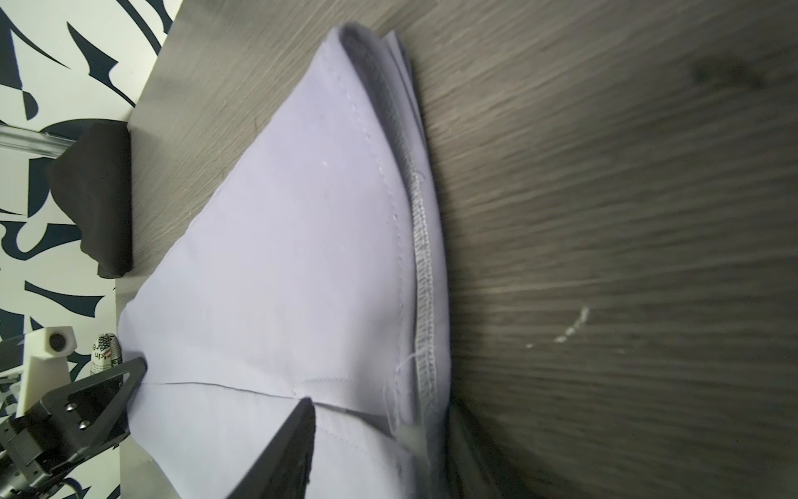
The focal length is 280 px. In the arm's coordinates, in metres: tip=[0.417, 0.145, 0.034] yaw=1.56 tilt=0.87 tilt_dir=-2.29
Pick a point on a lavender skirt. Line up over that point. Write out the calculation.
Lavender skirt: at (281, 237)
Spot straight below the gripper: (401, 398)
Gap right in the picture ≈ -0.062 m
Gap up in the picture ≈ 0.060 m
Picture right, in the arm's axes = (cos(yaw), sin(yaw)) = (cos(1.56), sin(1.56)) = (0.011, 1.000)
Picture up, in the arm's axes = (-sin(yaw), cos(yaw)) = (-1.000, 0.011)
Move = gap right · picture right + gap up · picture up = -0.062 · (0.011, 1.000) + 0.060 · (-1.000, 0.011) = (-0.061, -0.061) m
Target = tip + move = (0.417, 0.145) + (-0.061, -0.061) = (0.356, 0.084) m
Distance to move = √((-0.061)² + (-0.061)²) = 0.086 m
Lined up before moving (within 0.02 m)? 0.086 ≥ 0.02, so no
